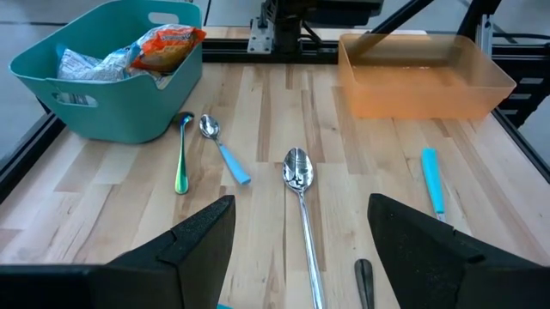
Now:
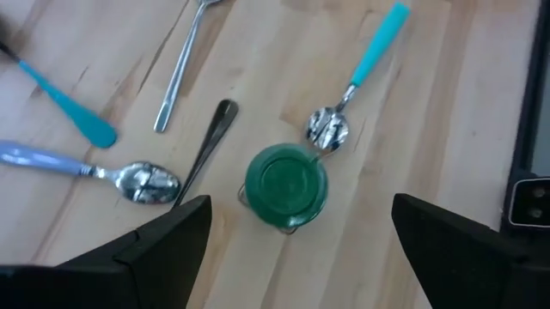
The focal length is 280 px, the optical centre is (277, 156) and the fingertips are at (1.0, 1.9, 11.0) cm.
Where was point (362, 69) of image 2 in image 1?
[437, 199]
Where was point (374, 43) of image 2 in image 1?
[429, 178]
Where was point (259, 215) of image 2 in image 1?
out of view
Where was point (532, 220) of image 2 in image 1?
out of view
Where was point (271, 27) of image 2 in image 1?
[353, 192]
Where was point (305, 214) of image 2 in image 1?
out of view
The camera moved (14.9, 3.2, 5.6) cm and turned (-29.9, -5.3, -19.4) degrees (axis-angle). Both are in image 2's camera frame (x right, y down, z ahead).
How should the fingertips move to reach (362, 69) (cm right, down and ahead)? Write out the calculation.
Match in image 1: (437, 199)
Lens distortion: small
Corrected for the turn = (437, 199) rotated by (29.9, 5.3, 19.4) degrees = (475, 110)
Parallax in x = 475 - 362 = 113 px
Pixels from centre = 475 - 277 = 198 px
Depth = (focal length * move right - pixels from centre * move ahead) / parallax = (280 * 14.9 - 198 * 5.6) / 113 = (4172 - 1108.8) / 113 = 3063.2 / 113 = 27.1 cm
Right of the camera = (x - centre x) * depth / focal length = (362 - 277) * 27.1 / 280 = 8.2 cm
Down from the camera = (y - centre y) * depth / focal length = (69 - 156) * 27.1 / 280 = -8.4 cm
From the fingertips = (right, down, depth) - fingertips = (8.2, -8.4, 27.1) - (1.0, 1.9, 11.0) = (7.2, -10.3, 16.1) cm
Is that point where the fingertips would close? no
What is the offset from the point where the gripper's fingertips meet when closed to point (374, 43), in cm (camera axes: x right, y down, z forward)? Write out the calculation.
Match in image 1: (429, 178)
Lens distortion: small
Corrected for the turn = (429, 178) rotated by (29.9, 5.3, 19.4) degrees = (481, 86)
Parallax in x = 481 - 374 = 107 px
Pixels from centre = 481 - 277 = 204 px
Depth = (focal length * move right - pixels from centre * move ahead) / parallax = (280 * 14.9 - 204 * 5.6) / 107 = (4172 - 1142.4) / 107 = 3029.6 / 107 = 28.3 cm
Right of the camera: about 9.9 cm
Down from the camera: about -11.6 cm
From the fingertips = (right, down, depth) - fingertips = (9.9, -11.6, 28.3) - (1.0, 1.9, 11.0) = (8.9, -13.5, 17.3) cm
Is that point where the fingertips would close? no
